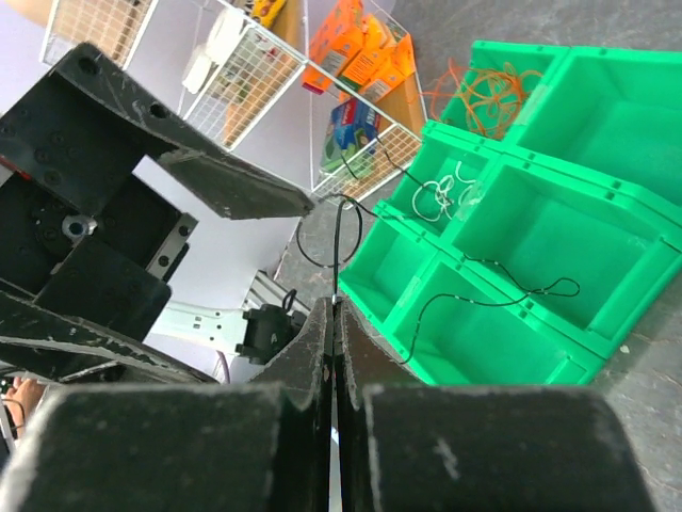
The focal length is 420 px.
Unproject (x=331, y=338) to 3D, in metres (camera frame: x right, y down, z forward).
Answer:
(-0.002, 0.022, 0.111)

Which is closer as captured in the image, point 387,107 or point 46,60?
point 46,60

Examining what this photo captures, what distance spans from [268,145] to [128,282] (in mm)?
711

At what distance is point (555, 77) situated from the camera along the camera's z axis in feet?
1.36

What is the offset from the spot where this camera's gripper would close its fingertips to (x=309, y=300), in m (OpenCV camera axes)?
(-0.052, 0.061, 0.611)

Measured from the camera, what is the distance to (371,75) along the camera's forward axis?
725 mm

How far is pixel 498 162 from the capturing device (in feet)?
1.43

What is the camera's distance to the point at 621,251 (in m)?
0.39

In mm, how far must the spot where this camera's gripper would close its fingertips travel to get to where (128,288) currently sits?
108

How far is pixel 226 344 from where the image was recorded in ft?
1.89

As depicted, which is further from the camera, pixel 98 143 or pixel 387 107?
pixel 387 107

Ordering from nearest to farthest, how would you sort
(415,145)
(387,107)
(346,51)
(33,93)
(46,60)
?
(33,93), (46,60), (415,145), (346,51), (387,107)

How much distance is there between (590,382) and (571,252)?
0.426 feet

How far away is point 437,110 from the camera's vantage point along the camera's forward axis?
2.157 feet

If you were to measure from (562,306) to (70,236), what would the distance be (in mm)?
421

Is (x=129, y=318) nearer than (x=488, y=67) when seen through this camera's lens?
Yes

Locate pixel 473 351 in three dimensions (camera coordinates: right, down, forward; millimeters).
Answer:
(154, 109, 476)

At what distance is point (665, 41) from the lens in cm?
42.4

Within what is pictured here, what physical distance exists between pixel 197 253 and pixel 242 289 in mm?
140

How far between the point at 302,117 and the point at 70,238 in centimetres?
75.7

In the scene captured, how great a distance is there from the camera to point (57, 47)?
489 mm

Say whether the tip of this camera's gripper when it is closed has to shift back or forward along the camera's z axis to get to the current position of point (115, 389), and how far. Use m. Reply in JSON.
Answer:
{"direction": "back", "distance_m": 0.115}

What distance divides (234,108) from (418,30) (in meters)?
0.41

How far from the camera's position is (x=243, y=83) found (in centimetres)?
55.2

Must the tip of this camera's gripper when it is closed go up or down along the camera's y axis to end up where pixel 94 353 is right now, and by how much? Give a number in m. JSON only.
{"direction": "down", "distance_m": 0.021}

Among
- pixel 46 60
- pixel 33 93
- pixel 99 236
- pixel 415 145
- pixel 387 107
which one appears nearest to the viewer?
pixel 33 93

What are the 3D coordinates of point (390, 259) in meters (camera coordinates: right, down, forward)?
(0.077, 0.005, 0.626)
